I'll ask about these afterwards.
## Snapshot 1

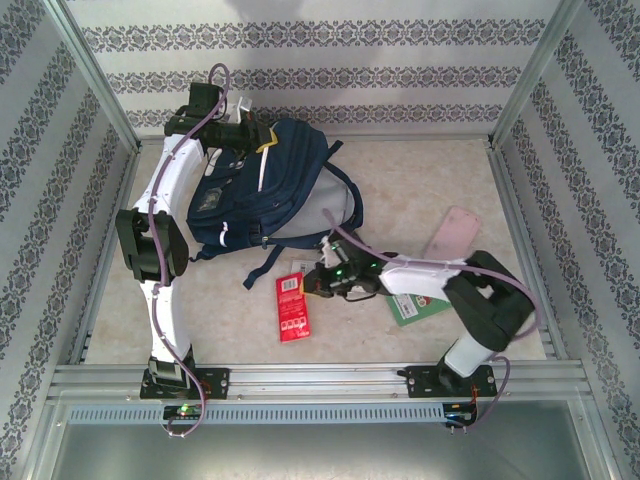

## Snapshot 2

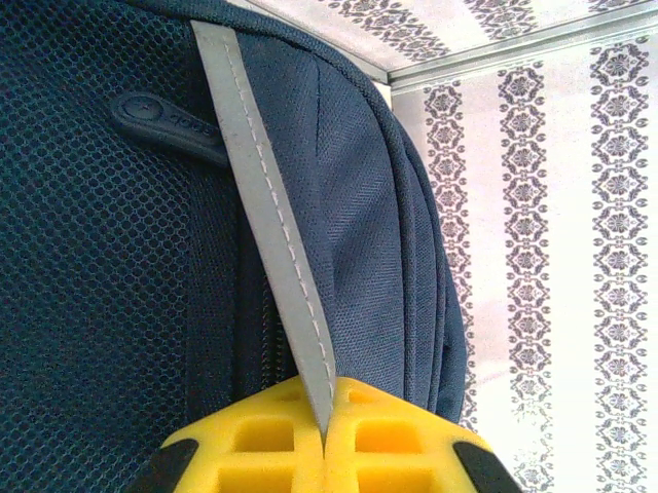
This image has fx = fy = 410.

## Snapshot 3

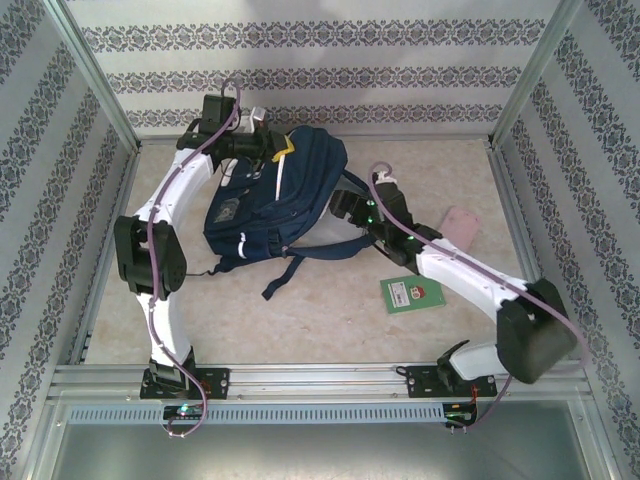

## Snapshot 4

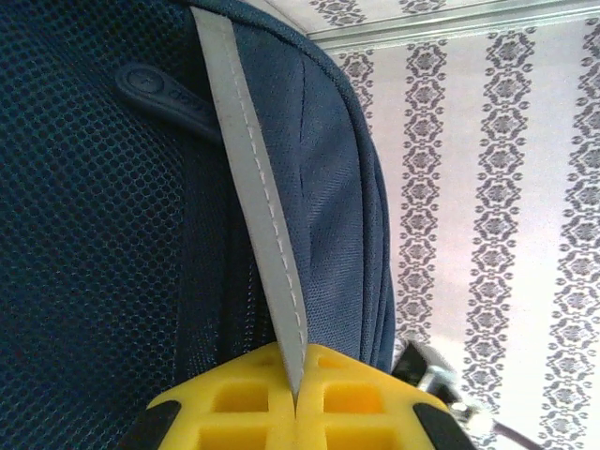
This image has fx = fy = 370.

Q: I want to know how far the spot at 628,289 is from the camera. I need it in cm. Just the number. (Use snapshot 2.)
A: 63.7
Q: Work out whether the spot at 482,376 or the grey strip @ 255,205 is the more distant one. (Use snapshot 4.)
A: spot at 482,376
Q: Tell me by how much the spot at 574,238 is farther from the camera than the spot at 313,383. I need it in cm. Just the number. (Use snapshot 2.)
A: 59.6
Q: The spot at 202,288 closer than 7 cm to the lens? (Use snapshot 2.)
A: No.
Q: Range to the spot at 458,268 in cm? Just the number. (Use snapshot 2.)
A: 78.2
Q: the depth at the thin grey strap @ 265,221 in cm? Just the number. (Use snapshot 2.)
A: 8.0
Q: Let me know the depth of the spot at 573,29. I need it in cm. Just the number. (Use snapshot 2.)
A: 60.7
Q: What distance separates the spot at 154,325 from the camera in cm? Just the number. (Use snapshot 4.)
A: 9.2
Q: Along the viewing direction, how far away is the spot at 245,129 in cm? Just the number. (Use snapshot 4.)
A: 8.5
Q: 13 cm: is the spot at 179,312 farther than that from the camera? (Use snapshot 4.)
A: No.
